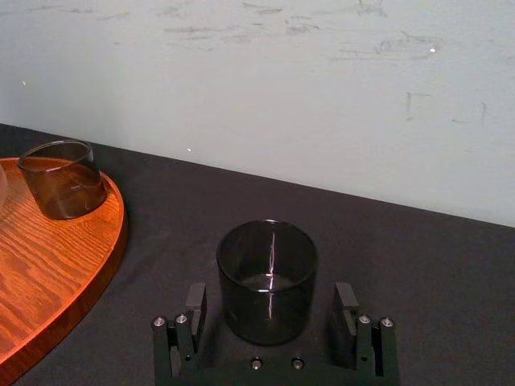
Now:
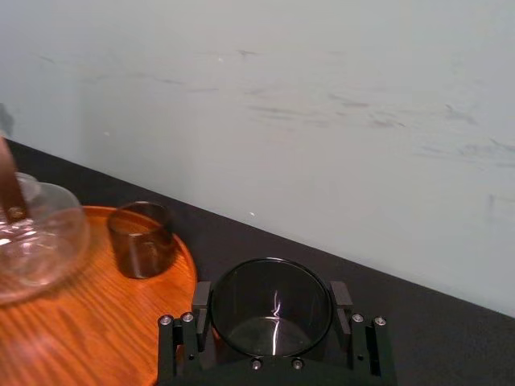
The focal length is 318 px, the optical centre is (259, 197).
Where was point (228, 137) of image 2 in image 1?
[150, 67]
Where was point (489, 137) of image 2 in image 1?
[400, 29]
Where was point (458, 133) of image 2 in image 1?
[371, 30]
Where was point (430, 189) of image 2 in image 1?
[352, 95]
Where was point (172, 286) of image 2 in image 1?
[101, 222]
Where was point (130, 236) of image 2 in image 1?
[46, 173]
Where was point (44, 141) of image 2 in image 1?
out of view
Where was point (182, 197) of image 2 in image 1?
[116, 143]
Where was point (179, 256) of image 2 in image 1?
[110, 195]
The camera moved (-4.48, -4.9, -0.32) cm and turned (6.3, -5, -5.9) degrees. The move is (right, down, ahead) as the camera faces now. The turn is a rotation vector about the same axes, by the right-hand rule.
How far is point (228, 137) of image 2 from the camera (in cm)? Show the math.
Same point in image 1: (150, 67)
Lens distortion: small
Without the rotation = (150, 67) rotated by (-6.3, 5, 5.9) degrees = (195, 100)
Shift in y = 100 - 137 = -37 px
Pixels from centre = 100 - 197 = -97 px
Depth = (focal length * move down - pixels from centre * move ahead) / shift = (318 * (-4.9) - (-97) * (-0.32)) / (-37) = (-1558.2 - 31.04) / (-37) = -1589.24 / (-37) = 43.0 cm
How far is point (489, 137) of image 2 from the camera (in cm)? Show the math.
Same point in image 1: (400, 29)
Lens distortion: small
Without the rotation = (400, 29) rotated by (-6.3, 5, 5.9) degrees = (442, 81)
Shift in y = 81 - 137 = -56 px
Pixels from centre = 81 - 197 = -116 px
Depth = (focal length * move down - pixels from centre * move ahead) / shift = (318 * (-4.9) - (-116) * (-0.32)) / (-56) = (-1558.2 - 37.12) / (-56) = -1595.32 / (-56) = 28.5 cm
